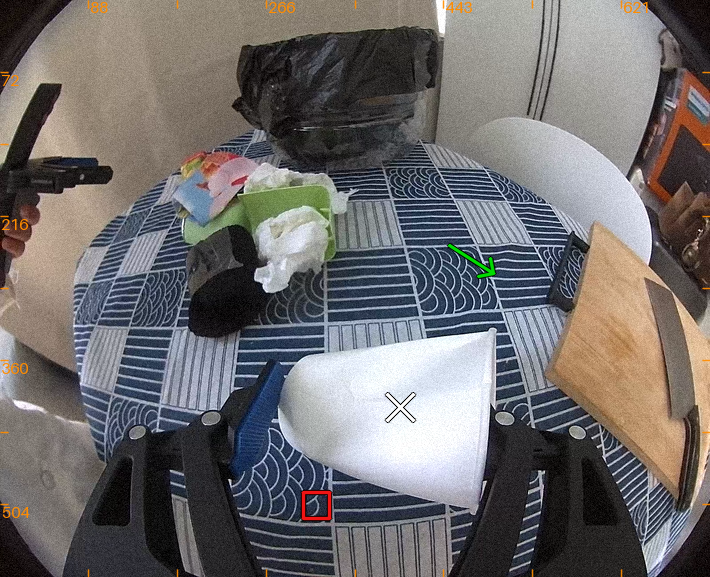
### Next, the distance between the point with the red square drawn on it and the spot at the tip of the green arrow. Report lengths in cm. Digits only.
23.4

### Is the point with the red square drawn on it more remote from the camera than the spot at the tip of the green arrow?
No

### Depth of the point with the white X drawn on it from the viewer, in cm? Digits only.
9.1

